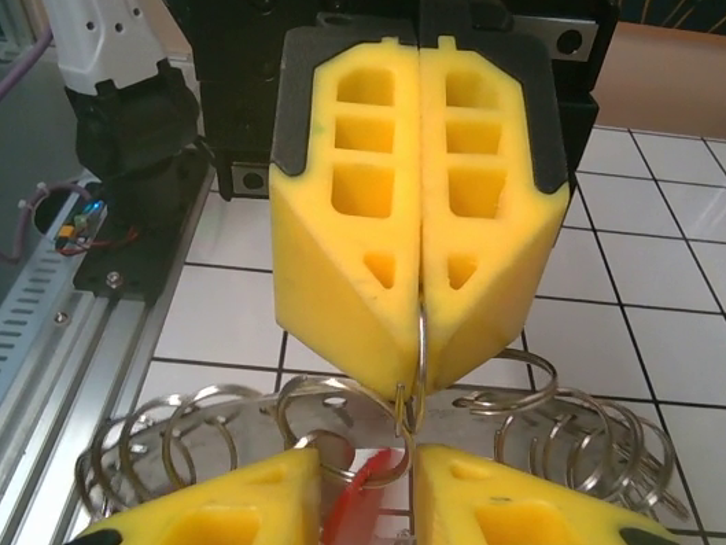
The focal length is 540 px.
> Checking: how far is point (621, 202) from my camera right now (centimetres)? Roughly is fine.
The depth is 60cm.
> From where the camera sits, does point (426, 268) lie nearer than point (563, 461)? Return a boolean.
True
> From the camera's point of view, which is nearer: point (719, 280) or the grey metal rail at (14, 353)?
I'd say the grey metal rail at (14, 353).
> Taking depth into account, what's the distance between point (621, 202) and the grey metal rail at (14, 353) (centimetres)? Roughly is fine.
About 60cm.
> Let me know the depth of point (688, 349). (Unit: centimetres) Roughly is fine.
Estimated at 47cm.
